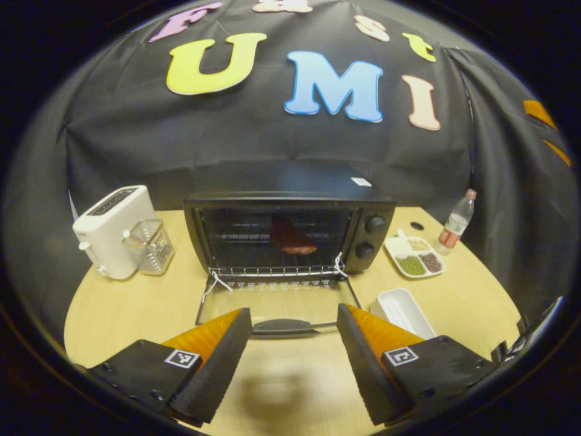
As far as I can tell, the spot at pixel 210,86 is 0.425 metres from the camera.
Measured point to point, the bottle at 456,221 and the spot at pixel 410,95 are 0.582 metres apart.
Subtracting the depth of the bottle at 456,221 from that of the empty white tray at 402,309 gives -0.092 metres.
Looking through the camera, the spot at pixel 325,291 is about 0.354 metres away.
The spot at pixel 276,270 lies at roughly 0.369 metres from the camera.
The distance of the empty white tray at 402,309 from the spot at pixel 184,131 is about 0.781 metres.
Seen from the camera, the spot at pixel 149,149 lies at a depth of 0.483 metres.
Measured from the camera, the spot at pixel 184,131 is 0.490 metres away.
